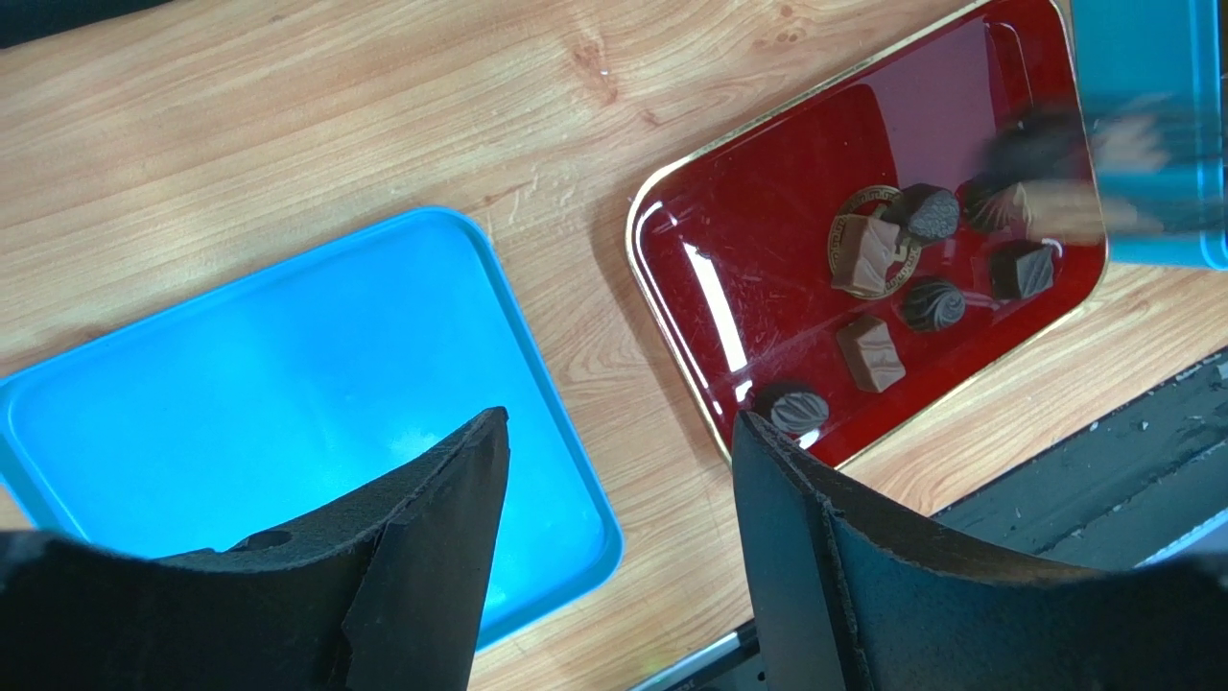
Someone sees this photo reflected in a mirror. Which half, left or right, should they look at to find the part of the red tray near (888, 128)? left
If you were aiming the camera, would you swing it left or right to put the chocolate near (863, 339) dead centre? right
